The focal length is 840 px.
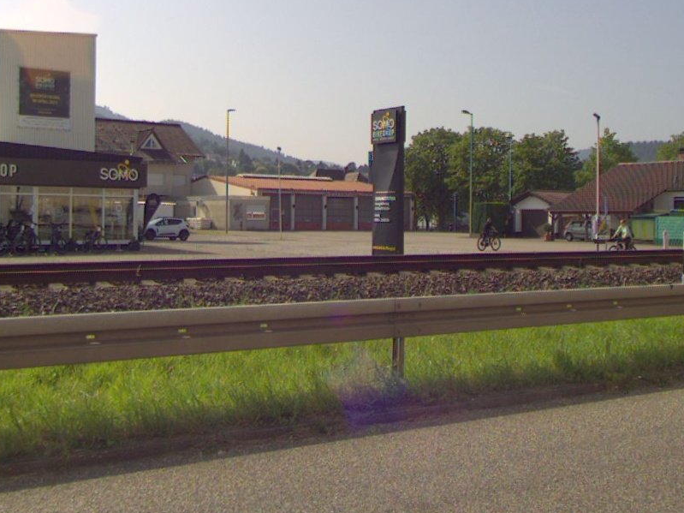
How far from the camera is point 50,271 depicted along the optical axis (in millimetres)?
10380

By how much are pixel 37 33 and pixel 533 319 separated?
58.4m

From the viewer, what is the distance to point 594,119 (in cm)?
3999

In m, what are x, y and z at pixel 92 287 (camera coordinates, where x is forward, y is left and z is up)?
(9.99, 3.04, -0.36)

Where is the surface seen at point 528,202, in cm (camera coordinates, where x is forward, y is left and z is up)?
(7118, -1501, 437)

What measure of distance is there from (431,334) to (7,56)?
56.5 meters

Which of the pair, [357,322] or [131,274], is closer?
[357,322]

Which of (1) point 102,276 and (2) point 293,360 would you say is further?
(1) point 102,276

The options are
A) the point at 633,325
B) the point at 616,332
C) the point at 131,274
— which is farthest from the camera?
the point at 131,274

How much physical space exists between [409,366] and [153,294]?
4.06m

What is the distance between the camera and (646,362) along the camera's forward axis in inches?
314

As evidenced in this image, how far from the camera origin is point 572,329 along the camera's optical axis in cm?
979

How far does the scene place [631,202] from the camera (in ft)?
209

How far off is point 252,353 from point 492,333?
276 centimetres

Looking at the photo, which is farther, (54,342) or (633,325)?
(633,325)

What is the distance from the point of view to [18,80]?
57989 millimetres

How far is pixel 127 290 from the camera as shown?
1004 centimetres

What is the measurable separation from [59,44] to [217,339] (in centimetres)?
5948

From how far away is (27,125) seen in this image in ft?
192

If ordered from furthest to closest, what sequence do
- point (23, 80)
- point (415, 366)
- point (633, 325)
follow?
point (23, 80) > point (633, 325) > point (415, 366)

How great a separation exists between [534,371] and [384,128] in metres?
26.7

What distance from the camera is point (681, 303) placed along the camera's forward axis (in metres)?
9.20

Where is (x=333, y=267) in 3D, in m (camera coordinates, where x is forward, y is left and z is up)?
(12.94, 0.18, -0.15)
